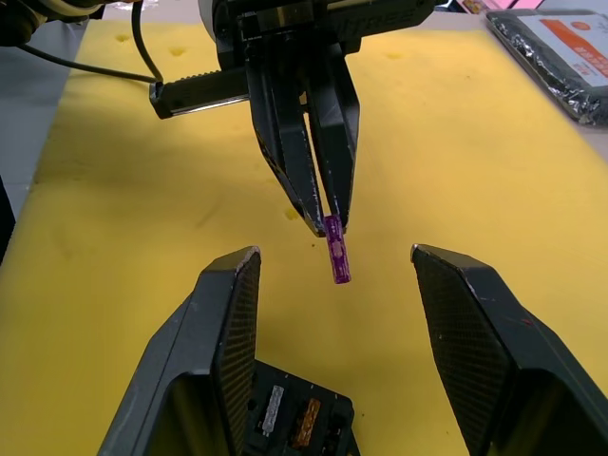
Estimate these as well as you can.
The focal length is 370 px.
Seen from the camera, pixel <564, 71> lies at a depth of 17.1 inches.
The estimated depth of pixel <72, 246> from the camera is 8.9 inches.
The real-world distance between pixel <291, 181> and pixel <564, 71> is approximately 18.8 inches.
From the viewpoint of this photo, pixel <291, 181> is 4.3 inches away.
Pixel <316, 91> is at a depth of 4.9 inches.
